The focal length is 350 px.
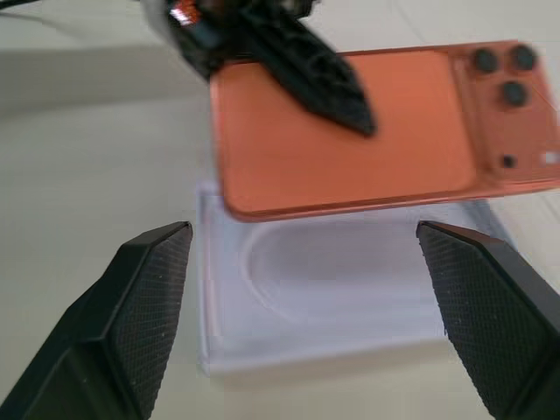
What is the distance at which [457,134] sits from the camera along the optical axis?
0.494 feet

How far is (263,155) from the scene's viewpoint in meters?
0.145

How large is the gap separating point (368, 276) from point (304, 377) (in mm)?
64

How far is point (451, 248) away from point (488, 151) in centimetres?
9.5

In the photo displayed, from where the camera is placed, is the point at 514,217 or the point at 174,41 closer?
the point at 174,41

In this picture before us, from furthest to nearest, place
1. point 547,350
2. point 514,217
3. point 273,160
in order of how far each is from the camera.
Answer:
point 514,217 → point 273,160 → point 547,350

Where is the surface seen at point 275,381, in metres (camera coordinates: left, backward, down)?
(0.000, -0.152, 0.076)

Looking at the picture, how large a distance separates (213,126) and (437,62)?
10.7cm

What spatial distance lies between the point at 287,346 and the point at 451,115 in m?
0.129

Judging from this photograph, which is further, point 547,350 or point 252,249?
point 252,249

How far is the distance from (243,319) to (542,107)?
0.175m

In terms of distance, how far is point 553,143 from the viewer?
15.9 cm

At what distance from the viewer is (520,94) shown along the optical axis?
0.524 feet

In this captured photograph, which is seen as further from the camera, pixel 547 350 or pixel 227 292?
pixel 227 292

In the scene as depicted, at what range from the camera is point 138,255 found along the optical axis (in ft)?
0.230

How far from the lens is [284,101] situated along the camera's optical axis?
0.152 m

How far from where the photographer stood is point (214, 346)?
15.6 centimetres

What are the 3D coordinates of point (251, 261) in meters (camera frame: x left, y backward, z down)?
(0.013, -0.185, 0.027)

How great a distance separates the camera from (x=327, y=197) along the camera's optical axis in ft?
0.473

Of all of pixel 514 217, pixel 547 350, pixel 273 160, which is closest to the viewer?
pixel 547 350

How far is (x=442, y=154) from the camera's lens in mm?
149

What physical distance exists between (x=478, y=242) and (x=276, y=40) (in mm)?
115

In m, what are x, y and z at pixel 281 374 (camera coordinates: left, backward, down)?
(-0.003, -0.154, 0.074)
